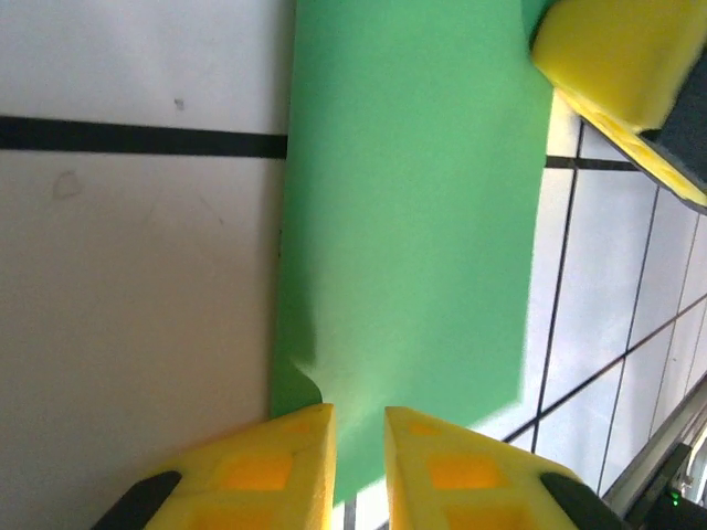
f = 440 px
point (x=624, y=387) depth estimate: 25.3 centimetres
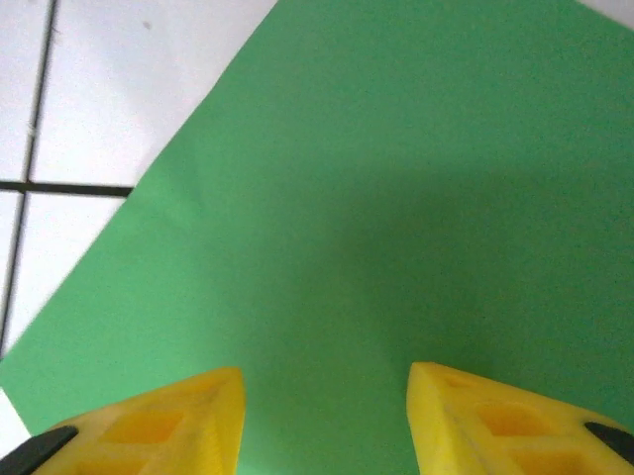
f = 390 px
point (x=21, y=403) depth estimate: 13.0 centimetres
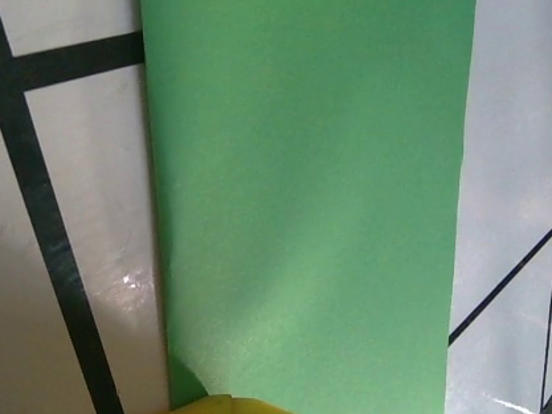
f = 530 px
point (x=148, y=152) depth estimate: 7.3 centimetres
